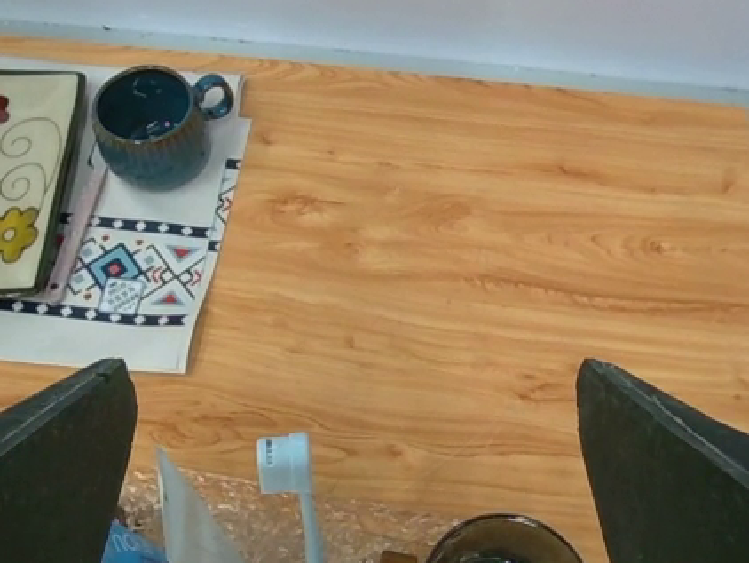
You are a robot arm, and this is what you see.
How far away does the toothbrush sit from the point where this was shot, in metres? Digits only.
0.300
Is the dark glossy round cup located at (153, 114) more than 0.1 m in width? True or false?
False
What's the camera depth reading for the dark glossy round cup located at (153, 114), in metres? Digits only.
0.589
